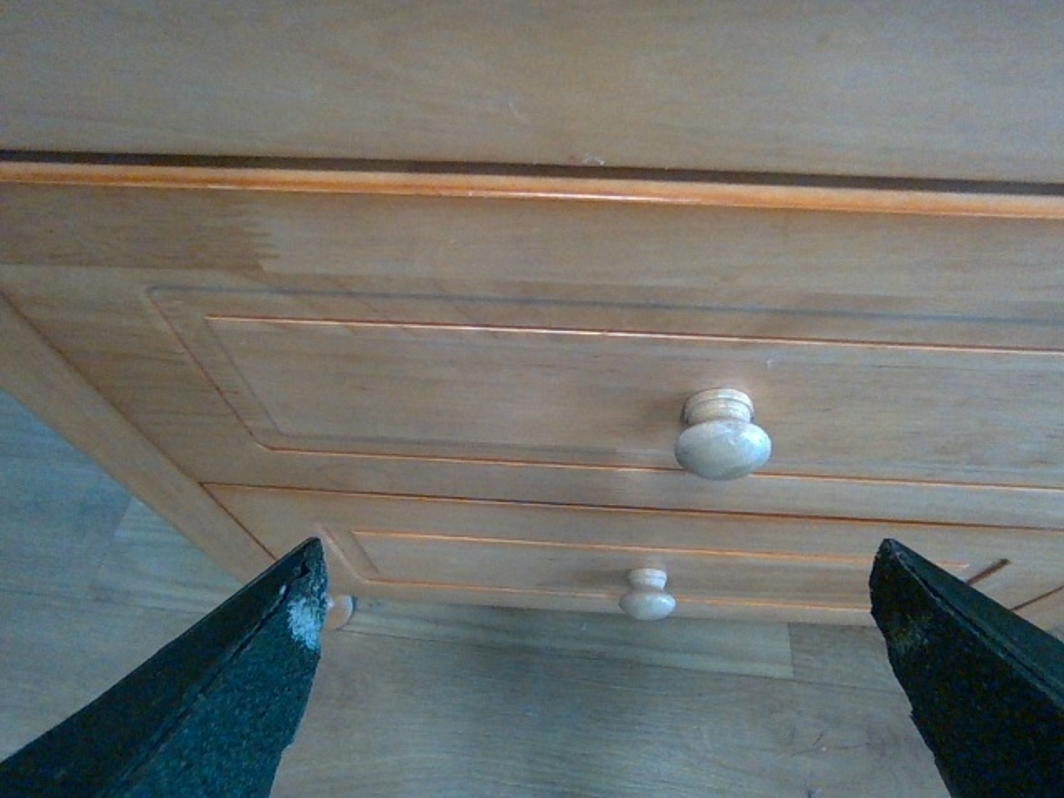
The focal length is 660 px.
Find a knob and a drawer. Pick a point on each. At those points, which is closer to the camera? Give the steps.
Knob: at (719, 448), depth ≈ 16.9 cm
Drawer: at (396, 547), depth ≈ 30.5 cm
Depths: 16.9 < 30.5
Closer: knob
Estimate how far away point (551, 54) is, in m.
0.106
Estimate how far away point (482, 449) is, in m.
0.215
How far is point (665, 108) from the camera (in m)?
0.112
